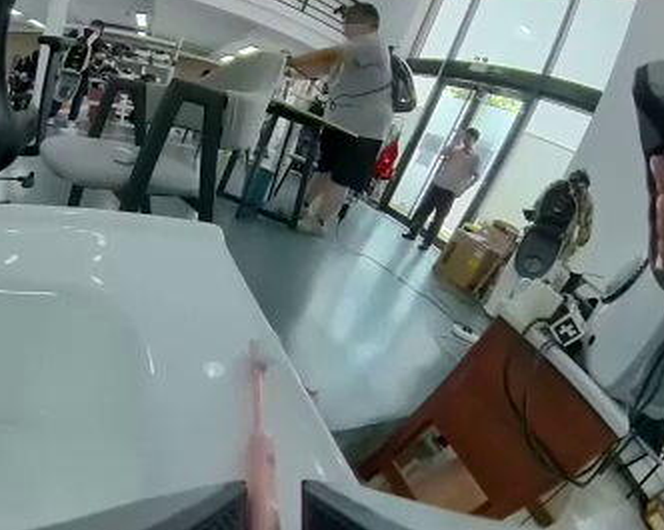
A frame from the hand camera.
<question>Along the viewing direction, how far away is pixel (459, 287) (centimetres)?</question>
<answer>~293.6 centimetres</answer>
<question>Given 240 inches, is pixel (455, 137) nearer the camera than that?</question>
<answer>yes</answer>
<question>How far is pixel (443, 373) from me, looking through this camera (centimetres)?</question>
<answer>~127.1 centimetres</answer>
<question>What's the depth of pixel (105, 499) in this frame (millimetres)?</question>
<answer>~75 millimetres</answer>
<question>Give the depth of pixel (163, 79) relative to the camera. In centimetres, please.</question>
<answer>~426.8 centimetres</answer>
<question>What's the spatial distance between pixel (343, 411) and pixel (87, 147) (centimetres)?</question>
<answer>~97.7 centimetres</answer>
